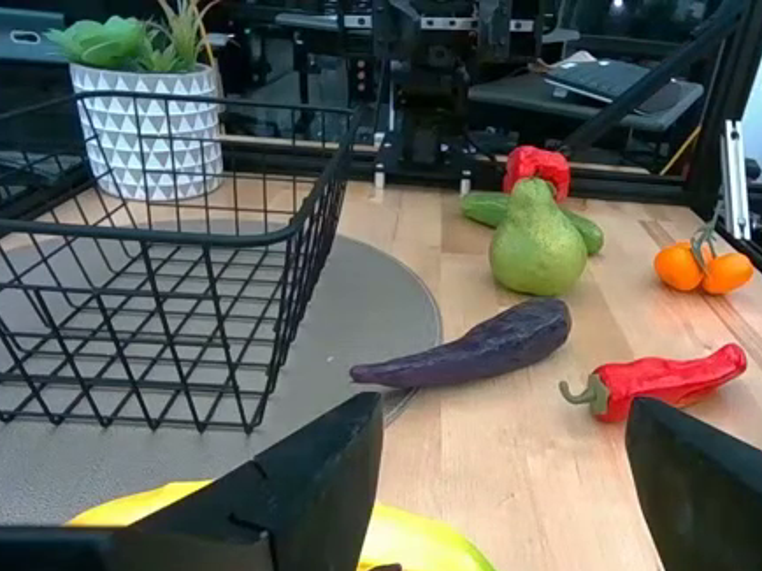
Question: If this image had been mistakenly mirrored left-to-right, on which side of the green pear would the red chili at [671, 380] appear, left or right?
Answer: left

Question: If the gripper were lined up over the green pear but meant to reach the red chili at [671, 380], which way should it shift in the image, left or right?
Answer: right

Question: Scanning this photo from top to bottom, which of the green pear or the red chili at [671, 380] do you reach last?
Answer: the red chili

